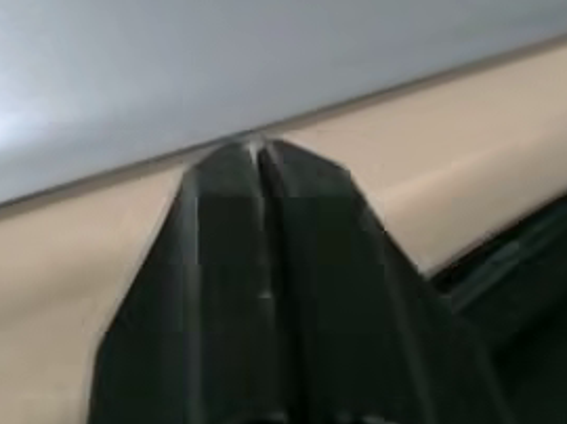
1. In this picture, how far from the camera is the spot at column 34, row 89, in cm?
About 16.0 centimeters
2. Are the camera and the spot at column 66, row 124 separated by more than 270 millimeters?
No
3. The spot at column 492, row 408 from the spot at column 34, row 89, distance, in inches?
About 4.7 inches
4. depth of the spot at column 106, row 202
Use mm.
About 172 millimeters
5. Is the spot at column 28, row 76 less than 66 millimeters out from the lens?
No
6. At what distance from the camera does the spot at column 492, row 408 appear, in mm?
About 68 millimeters
